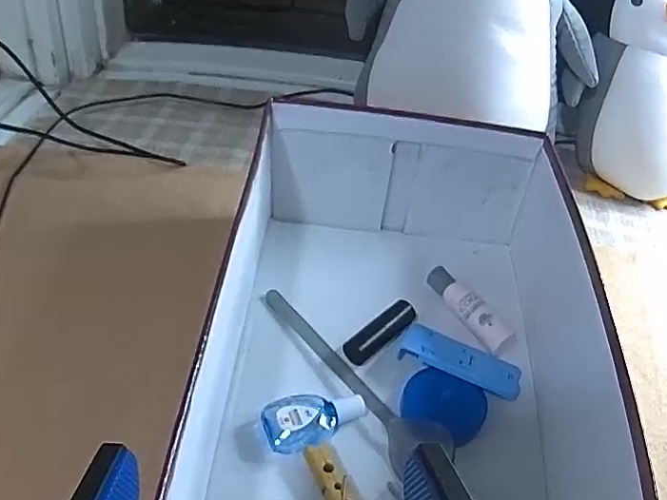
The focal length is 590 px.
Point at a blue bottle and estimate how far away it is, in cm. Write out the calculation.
Location: (301, 420)
Endpoints: (263, 434), (362, 401)
Apparent size = sqrt((362 - 263)**2 + (434 - 401)**2) = 104 px
Real size ~ 5.8 cm
Depth = focal length * real size / apparent size = 590 * 5.8 / 104 = 32.9 cm
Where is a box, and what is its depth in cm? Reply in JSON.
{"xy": [354, 201], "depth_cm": 41.7}
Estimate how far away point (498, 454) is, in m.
0.308
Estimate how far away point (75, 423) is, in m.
0.320
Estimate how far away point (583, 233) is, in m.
0.283
